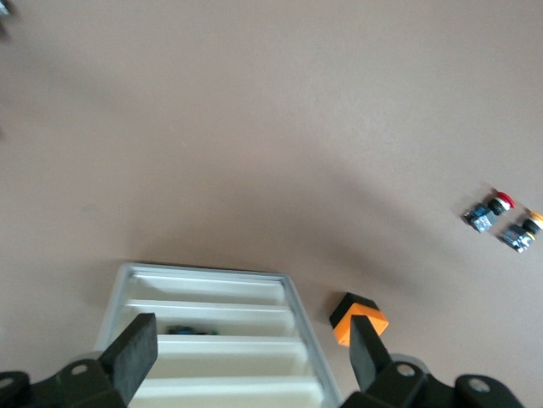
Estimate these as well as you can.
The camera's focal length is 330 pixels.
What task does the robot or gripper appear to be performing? Possibly sorting small parts
Could you estimate how far point (509, 342) is from the camera? (in mm) 820 millimeters.
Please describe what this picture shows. The picture shows a white, ridged tray-like object with a grey rim, an orange and black piece near dark gripper fingers, and two small components with red and yellow ends on a plain beige-grey surface.
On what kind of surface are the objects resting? The objects are resting on a plain, smooth, beige-grey surface.
